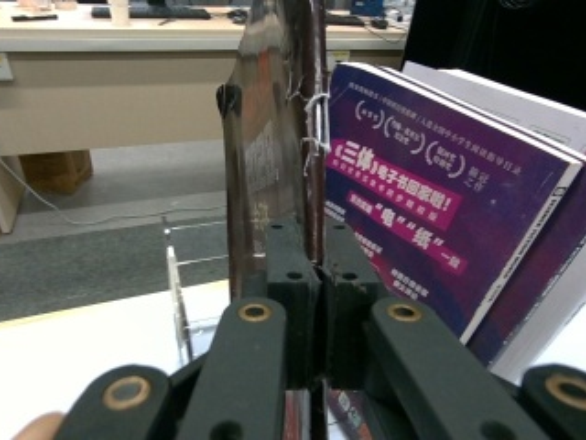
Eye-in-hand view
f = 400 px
**For this image, determine the depth of the dark purple book at [436, 209].**
9.4 inches

**In this photo, does the point at [455, 358] lie less than 1 inch from the point the shot was taken from?**
No

**What distance is the point at [389, 211] from the camera at?**
10.8 inches

**how far between the dark purple book at [436, 209] and the point at [323, 145]**
6.7 inches

**If you measured straight from the point at [59, 261] to the point at [389, 211] with a ruler, what would you get?**
57.3 inches

**What's the distance between the point at [147, 92] and the point at [130, 96]?**
2.3 inches

